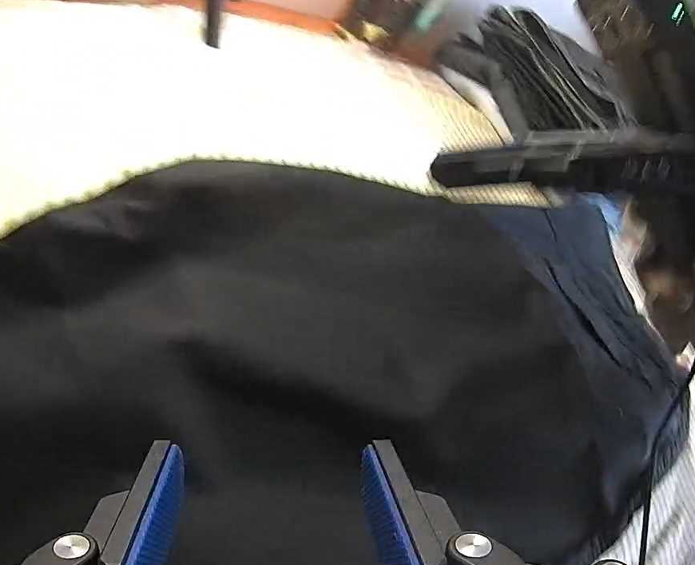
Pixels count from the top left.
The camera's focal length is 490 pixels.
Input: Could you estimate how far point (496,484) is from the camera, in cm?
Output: approx. 18.6 centimeters
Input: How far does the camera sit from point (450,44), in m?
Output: approx. 0.500 meters
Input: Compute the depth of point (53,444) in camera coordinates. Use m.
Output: approx. 0.126 meters
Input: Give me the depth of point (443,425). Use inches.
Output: approx. 7.4 inches
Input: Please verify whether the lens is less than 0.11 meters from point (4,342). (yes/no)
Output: no
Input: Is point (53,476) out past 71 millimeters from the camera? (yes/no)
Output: yes
